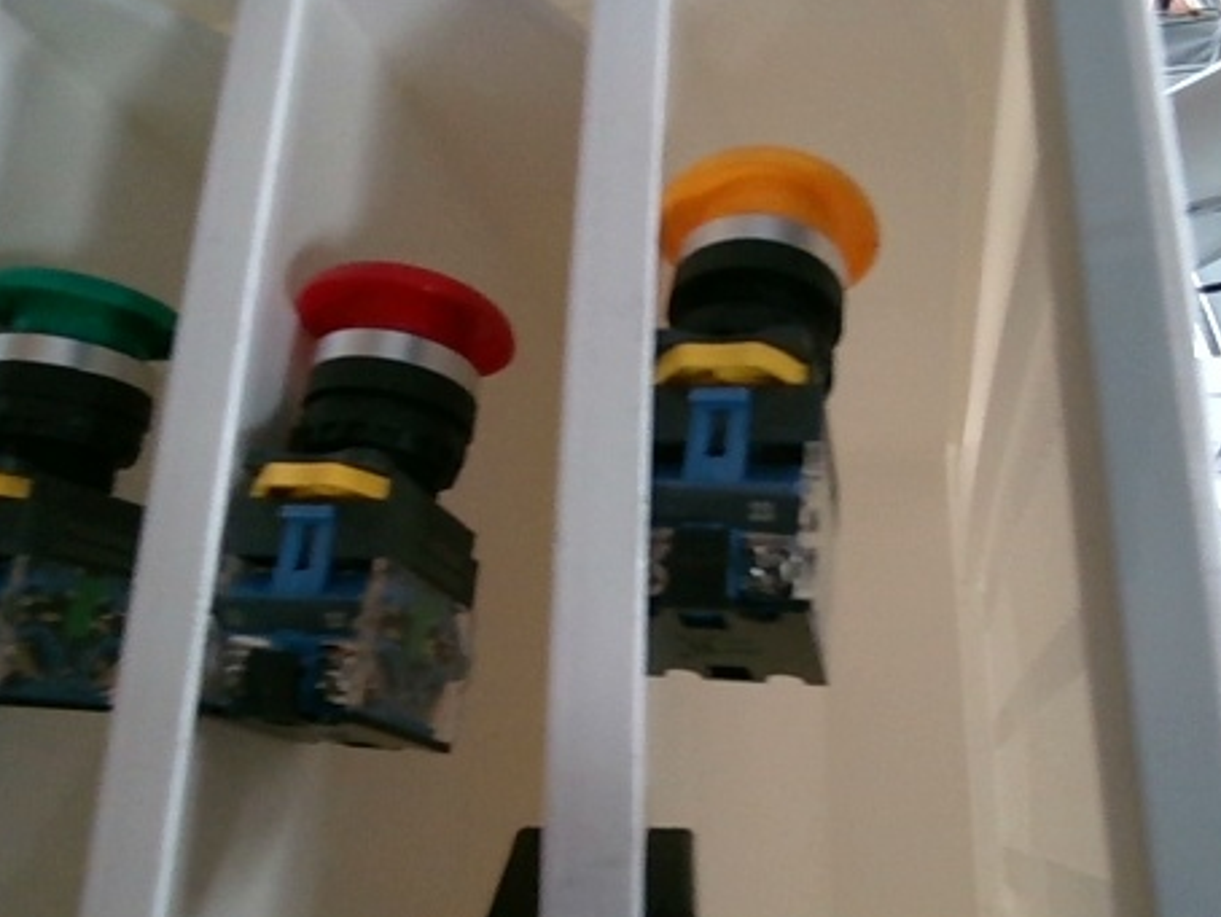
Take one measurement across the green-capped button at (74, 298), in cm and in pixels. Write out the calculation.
Physical size ~ 1.2 cm
Edges: (66, 337), (80, 274)
Apparent size = sqrt((80 - 66)**2 + (337 - 274)**2) = 65 px
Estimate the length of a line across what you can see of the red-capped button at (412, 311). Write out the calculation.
Physical size ~ 3.5 cm
Edges: (304, 288), (512, 334)
Apparent size = sqrt((512 - 304)**2 + (334 - 288)**2) = 213 px
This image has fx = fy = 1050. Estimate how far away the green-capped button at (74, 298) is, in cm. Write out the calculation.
Distance = focal length * physical size / apparent size = 1050 * 1.2 / 65 = 19.4 cm
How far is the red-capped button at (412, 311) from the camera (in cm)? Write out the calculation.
Distance = focal length * physical size / apparent size = 1050 * 3.5 / 213 = 17.3 cm
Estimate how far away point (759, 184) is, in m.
0.167
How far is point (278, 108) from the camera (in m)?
0.167
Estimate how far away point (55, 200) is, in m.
0.204
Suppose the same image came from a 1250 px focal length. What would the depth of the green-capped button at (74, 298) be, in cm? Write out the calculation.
Distance = focal length * physical size / apparent size = 1250 * 1.2 / 65 = 23.1 cm
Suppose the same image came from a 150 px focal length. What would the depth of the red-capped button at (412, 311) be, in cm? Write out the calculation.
Distance = focal length * physical size / apparent size = 150 * 3.5 / 213 = 2.5 cm
